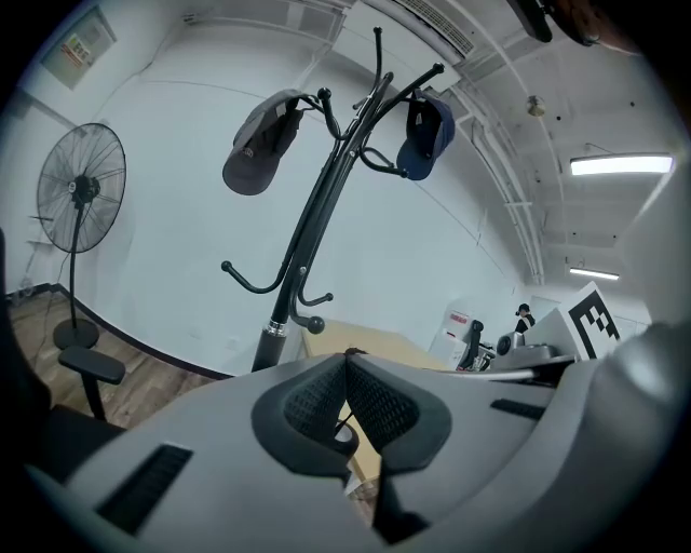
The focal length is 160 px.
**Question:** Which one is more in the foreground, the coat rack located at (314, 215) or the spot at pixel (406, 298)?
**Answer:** coat rack located at (314, 215)

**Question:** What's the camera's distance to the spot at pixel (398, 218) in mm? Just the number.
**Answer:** 1385

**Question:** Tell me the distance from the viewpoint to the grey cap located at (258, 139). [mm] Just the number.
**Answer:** 302

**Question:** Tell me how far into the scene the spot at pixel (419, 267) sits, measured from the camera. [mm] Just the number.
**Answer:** 1551

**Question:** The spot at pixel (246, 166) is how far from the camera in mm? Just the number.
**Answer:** 293

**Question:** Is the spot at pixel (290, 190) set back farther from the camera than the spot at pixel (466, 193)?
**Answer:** No

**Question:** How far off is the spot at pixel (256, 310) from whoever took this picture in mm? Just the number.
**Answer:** 1071

